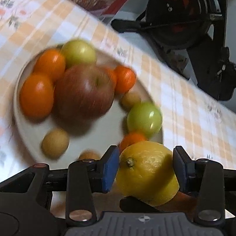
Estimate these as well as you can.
Prompt: 3 cm of clearance, enough for the big red apple at (84, 93)? (Y/N)
Response: N

Prompt: Estimate the camera's range to the yellow lemon at (148, 172).
Response: about 14.7 cm

Prompt: Give me the range from the camera to the big red apple at (84, 93).
Response: about 20.6 cm

Prompt: distance from camera to the black exercise bike at (196, 24)?
Response: about 124.4 cm

